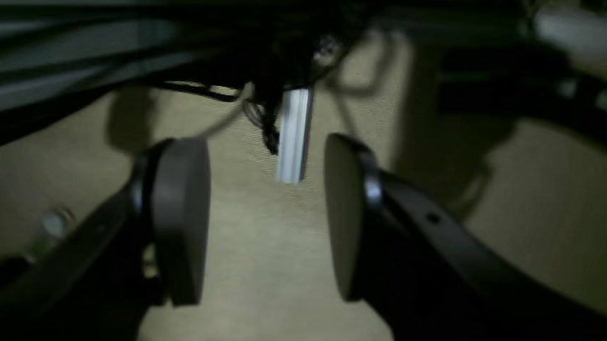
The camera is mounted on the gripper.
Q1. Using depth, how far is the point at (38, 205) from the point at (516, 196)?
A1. 0.297 m

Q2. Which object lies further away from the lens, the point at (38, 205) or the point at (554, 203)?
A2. The point at (38, 205)

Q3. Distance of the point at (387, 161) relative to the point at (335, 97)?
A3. 0.045 m

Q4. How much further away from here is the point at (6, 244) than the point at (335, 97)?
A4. 0.059 m

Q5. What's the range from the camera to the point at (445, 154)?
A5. 0.214 m

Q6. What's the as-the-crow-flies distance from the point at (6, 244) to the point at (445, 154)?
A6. 0.308 m

